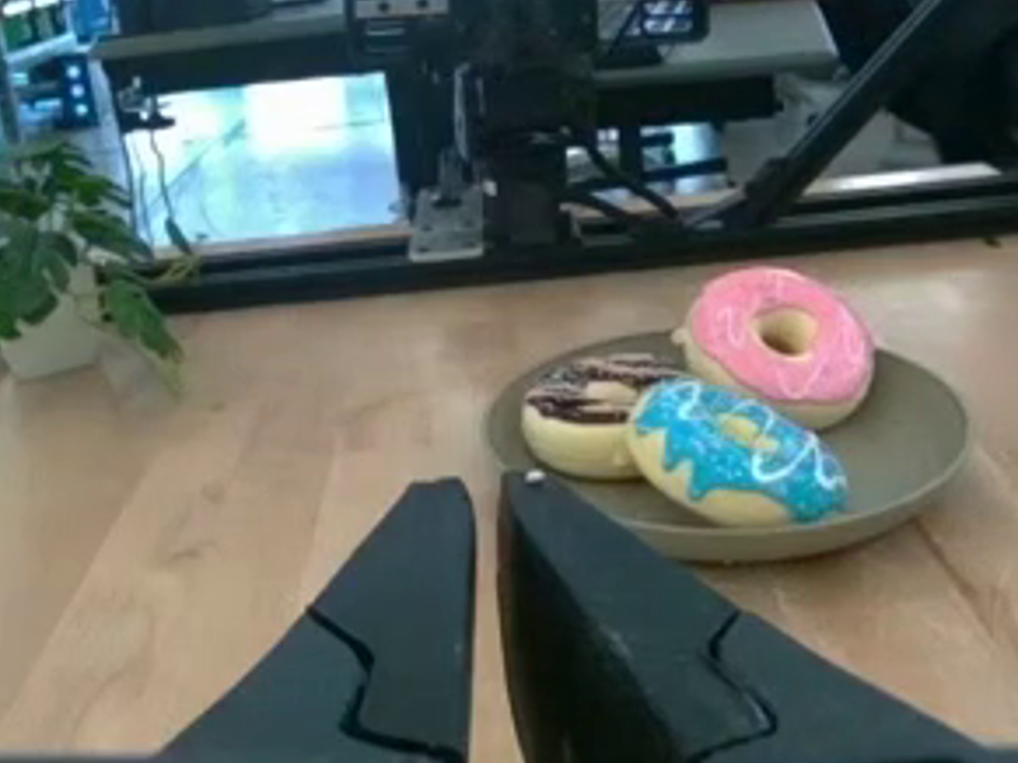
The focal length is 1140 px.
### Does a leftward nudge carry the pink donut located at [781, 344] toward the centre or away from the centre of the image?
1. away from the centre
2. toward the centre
2. toward the centre

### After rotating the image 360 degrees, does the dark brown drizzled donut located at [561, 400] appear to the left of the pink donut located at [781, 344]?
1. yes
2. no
1. yes

